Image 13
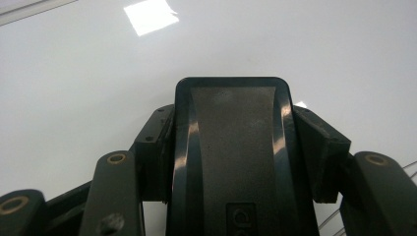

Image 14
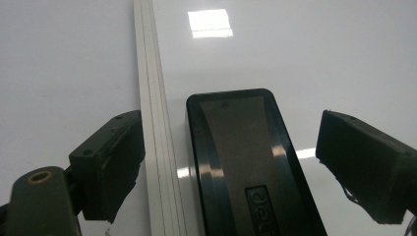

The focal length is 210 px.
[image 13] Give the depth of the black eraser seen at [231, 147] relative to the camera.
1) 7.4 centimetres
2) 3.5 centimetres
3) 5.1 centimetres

1

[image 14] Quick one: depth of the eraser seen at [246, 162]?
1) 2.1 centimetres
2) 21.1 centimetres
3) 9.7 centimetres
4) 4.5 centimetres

3

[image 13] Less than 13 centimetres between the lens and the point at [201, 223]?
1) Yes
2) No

1

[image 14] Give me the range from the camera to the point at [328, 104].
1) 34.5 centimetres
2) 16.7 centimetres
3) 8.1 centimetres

2

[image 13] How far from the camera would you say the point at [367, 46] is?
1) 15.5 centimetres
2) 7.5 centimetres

1

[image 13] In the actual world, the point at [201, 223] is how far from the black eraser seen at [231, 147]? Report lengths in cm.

2.6 centimetres.

